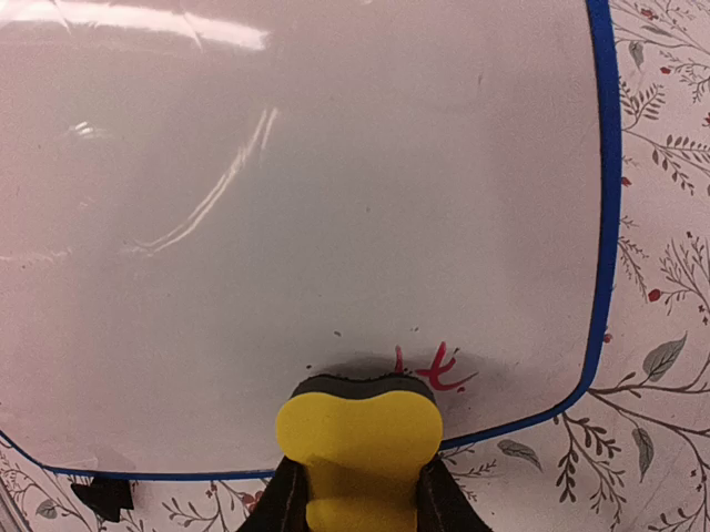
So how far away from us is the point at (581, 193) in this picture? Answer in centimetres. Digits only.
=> 7.8
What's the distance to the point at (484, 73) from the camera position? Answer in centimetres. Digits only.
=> 6.5
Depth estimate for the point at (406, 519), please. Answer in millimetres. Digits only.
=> 79
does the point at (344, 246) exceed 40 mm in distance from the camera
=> yes
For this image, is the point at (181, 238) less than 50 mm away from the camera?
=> no
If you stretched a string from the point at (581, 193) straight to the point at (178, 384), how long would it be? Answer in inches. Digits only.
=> 5.0
